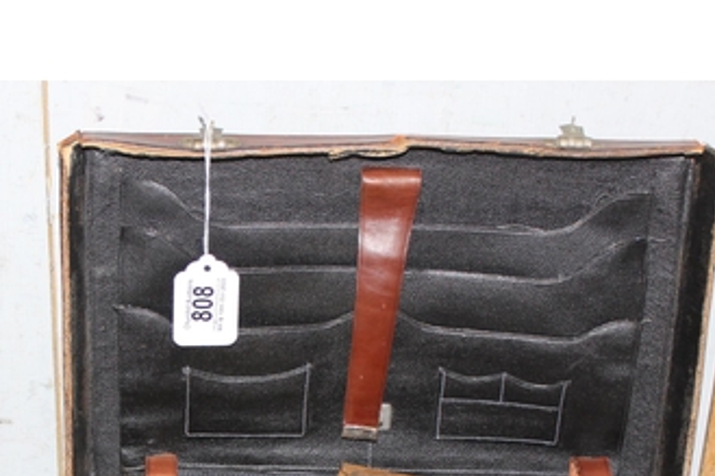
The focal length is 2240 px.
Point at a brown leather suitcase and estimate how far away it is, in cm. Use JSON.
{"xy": [466, 403], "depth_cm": 128.1}
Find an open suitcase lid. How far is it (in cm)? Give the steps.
Location: (472, 324)
Edges: (68, 311), (707, 305)
Span in pixels = √((707 − 68)² + (311 − 305)²) = 639 px
Real span ≈ 35.6 cm
Depth = focal length × real span ÷ span in pixels = 2240 × 35.6 ÷ 639 = 124.8 cm
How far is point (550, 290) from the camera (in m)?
1.243
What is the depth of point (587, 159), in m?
1.201
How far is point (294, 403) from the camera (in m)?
1.280
